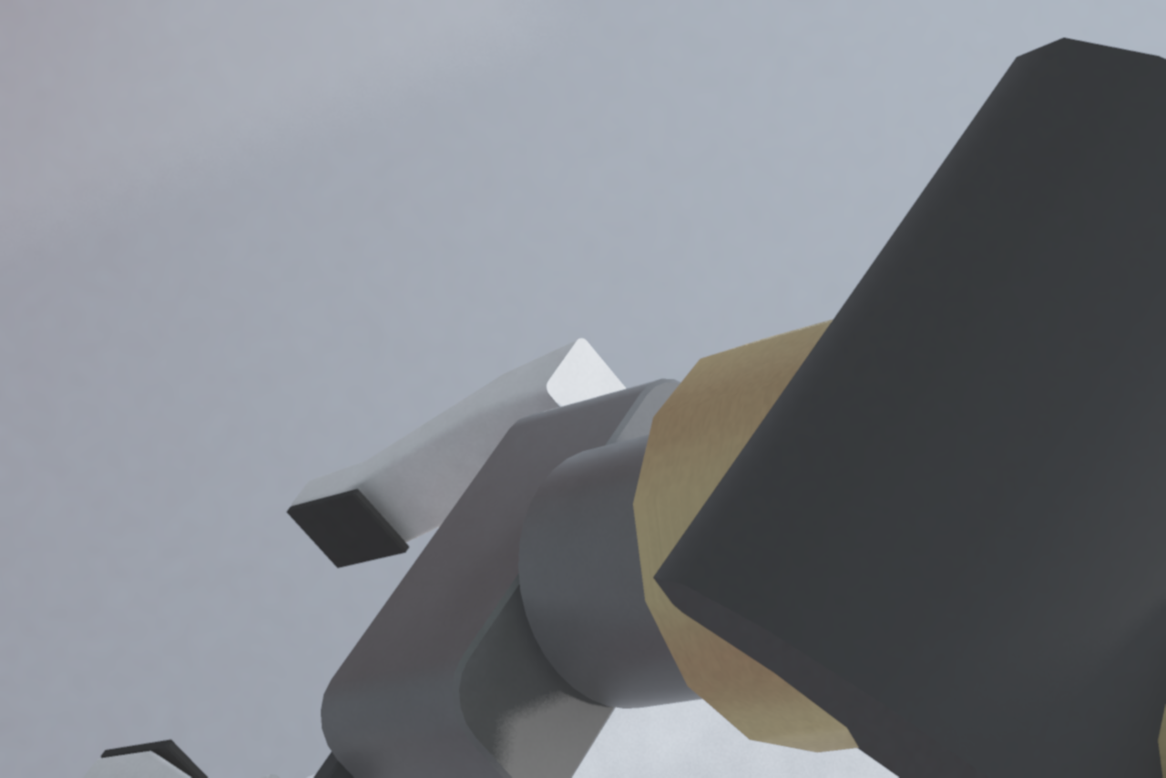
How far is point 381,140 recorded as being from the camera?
66.20 inches

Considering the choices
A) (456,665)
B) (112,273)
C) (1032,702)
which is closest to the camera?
(1032,702)

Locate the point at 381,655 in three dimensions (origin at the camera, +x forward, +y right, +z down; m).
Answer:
(0.535, -0.040, 0.053)

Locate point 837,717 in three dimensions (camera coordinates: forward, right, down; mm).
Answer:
(459, 43, 56)

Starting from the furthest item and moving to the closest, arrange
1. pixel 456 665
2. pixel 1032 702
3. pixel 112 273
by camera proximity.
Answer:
pixel 112 273 → pixel 456 665 → pixel 1032 702

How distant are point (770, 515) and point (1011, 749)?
0.05m

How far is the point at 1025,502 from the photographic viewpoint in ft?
1.30

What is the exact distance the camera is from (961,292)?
0.42 m

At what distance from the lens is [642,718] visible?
36.25 inches

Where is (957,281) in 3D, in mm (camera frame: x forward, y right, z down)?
(420, 58, -17)

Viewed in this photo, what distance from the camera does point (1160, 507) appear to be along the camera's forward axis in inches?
15.66

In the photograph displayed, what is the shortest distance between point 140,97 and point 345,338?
0.20 meters

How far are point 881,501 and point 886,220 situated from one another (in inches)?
50.40

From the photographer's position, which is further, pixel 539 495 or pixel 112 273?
pixel 112 273

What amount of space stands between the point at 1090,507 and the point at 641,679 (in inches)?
5.19

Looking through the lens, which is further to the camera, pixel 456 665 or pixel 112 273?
pixel 112 273

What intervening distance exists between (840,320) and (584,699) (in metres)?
0.12

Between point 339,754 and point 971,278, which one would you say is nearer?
point 971,278

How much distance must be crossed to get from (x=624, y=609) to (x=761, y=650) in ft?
0.20

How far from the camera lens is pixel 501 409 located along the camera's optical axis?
0.62 m

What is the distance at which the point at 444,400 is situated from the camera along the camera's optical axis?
1656 millimetres

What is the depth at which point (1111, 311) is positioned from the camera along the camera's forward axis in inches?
15.92

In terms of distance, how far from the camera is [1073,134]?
16.58 inches
